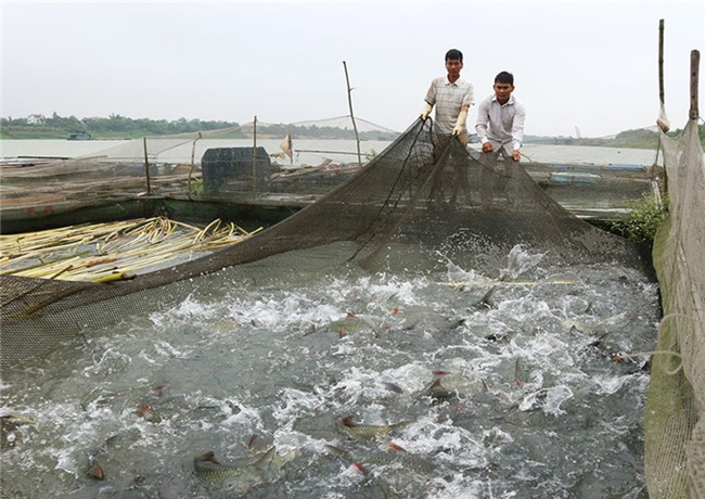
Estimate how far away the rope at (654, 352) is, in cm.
200.4
